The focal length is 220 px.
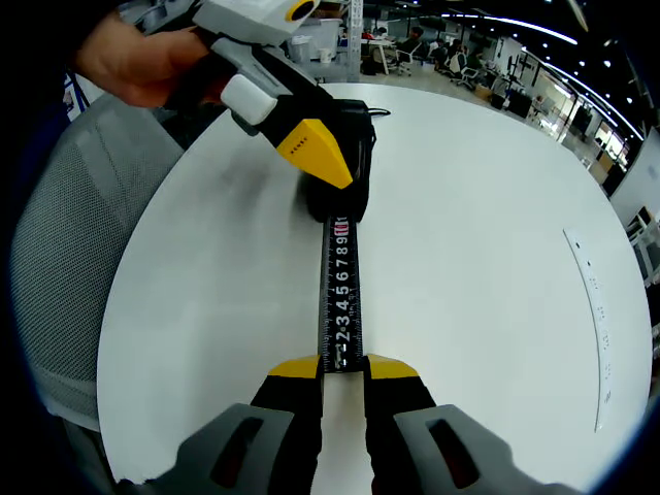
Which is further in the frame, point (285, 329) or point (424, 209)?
point (424, 209)

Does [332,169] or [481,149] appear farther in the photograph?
[481,149]

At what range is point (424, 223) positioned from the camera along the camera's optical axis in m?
0.183

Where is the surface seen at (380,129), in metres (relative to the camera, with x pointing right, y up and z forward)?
(0.059, 0.177, 0.273)

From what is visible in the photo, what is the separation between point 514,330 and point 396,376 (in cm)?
13.0

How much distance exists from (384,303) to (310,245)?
0.234ft

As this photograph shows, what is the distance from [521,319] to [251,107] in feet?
0.823

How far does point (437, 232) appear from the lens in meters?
0.178

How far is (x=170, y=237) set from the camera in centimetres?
17.9

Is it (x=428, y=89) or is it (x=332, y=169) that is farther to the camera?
(x=428, y=89)

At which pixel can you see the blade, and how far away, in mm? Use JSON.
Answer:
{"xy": [340, 279], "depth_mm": 132}

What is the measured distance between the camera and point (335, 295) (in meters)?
0.128

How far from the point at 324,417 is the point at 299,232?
140 millimetres

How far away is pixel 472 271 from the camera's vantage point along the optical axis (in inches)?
6.22

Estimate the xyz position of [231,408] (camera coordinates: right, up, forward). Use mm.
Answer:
(-36, -52, 53)

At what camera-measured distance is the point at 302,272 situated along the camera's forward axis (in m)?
0.159

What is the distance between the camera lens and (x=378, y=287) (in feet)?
0.502

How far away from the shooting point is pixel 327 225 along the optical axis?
0.164m
